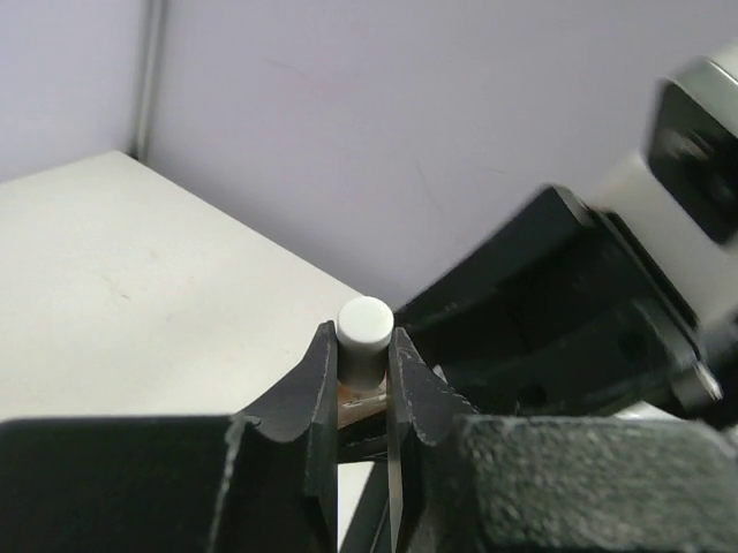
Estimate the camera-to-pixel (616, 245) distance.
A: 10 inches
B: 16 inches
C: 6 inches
C: 6 inches
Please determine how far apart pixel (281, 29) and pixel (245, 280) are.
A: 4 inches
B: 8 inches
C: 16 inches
C: 16 inches
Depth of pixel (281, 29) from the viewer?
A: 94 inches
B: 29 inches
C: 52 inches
B: 29 inches
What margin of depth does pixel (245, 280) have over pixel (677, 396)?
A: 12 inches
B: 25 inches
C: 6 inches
B: 25 inches
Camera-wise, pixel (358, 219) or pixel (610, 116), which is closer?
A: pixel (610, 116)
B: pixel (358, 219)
A: pixel (610, 116)
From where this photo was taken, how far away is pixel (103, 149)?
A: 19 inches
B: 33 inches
B: 33 inches
